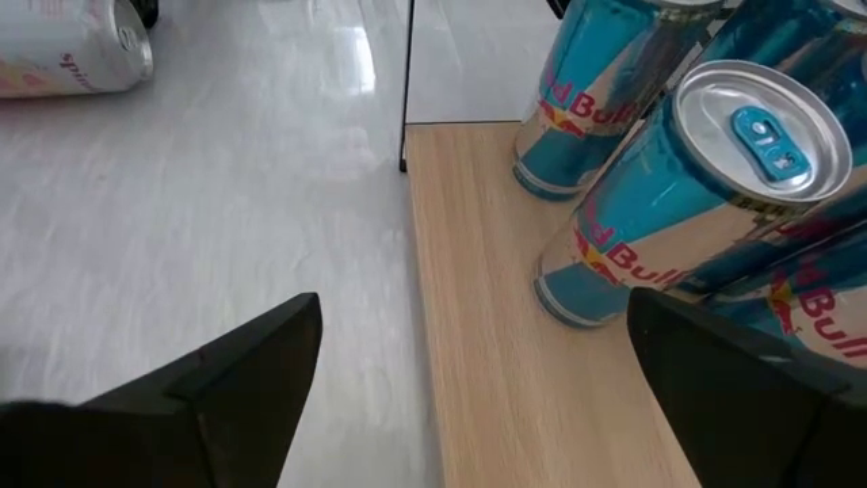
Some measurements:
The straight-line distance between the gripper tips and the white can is 32.1 cm.
